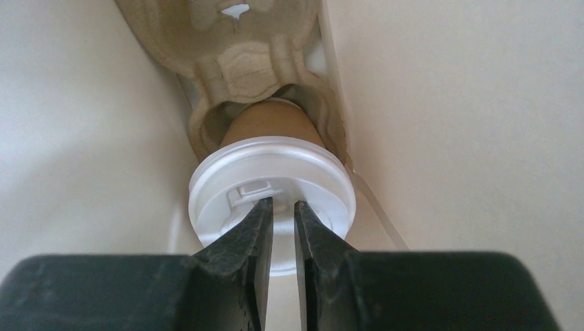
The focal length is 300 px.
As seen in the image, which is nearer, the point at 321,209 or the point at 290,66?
the point at 321,209

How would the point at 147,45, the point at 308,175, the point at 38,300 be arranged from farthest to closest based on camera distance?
the point at 147,45 > the point at 308,175 > the point at 38,300

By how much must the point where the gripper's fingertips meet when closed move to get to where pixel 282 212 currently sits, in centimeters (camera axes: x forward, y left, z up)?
(0.1, 0.0, -0.3)

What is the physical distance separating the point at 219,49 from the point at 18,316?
18.1 centimetres

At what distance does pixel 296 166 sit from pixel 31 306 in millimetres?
116

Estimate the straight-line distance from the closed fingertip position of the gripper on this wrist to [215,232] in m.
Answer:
0.04

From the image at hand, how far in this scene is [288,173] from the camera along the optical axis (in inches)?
5.47

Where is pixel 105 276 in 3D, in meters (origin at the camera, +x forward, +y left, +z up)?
(0.032, 0.020, -0.012)

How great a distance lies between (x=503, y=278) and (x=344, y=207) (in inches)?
4.66

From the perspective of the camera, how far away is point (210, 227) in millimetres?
156

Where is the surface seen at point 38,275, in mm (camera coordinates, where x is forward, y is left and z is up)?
(32, 27, -12)

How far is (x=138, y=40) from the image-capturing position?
180mm

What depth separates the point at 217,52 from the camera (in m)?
0.19

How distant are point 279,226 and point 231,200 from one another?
2.8 centimetres

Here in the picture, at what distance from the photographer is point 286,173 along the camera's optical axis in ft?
0.46

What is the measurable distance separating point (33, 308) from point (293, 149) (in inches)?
4.66

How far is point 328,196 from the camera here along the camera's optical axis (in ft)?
0.48

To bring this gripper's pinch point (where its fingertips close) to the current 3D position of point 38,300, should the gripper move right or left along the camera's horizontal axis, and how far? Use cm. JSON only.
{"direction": "left", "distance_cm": 2.3}

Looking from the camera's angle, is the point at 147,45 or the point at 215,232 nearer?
the point at 215,232

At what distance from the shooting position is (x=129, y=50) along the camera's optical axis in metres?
0.17

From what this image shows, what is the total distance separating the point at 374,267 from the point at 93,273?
3.1 cm

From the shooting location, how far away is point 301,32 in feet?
0.62

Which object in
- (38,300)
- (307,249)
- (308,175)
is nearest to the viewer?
(38,300)

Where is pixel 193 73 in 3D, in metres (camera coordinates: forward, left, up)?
(0.189, 0.061, 0.061)

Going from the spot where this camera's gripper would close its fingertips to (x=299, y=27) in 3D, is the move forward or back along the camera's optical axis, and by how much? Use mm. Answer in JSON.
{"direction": "forward", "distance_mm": 40}

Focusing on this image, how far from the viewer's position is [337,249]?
0.08 m

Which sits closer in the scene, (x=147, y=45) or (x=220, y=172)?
(x=220, y=172)
